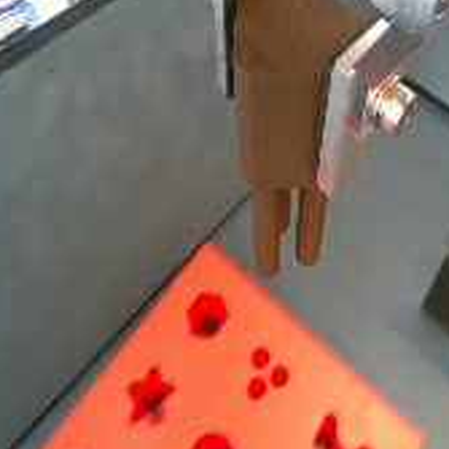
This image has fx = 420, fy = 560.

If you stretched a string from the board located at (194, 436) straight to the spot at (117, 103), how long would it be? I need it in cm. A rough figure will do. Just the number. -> 25
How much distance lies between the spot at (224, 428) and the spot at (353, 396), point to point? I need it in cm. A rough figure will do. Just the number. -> 11
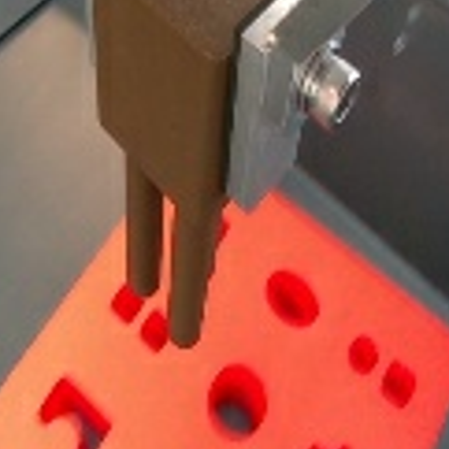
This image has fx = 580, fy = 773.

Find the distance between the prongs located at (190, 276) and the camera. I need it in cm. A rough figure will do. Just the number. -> 16
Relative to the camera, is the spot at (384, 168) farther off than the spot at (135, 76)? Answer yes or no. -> Yes
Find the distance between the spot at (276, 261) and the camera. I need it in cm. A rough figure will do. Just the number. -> 41
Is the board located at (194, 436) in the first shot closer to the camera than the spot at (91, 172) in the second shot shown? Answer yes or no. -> Yes
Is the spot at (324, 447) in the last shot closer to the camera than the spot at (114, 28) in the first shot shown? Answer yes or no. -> Yes
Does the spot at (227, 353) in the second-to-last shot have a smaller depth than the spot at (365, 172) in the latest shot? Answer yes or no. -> Yes
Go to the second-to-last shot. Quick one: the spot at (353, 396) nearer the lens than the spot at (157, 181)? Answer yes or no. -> Yes
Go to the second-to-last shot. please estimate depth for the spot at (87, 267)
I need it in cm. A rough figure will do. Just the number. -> 42
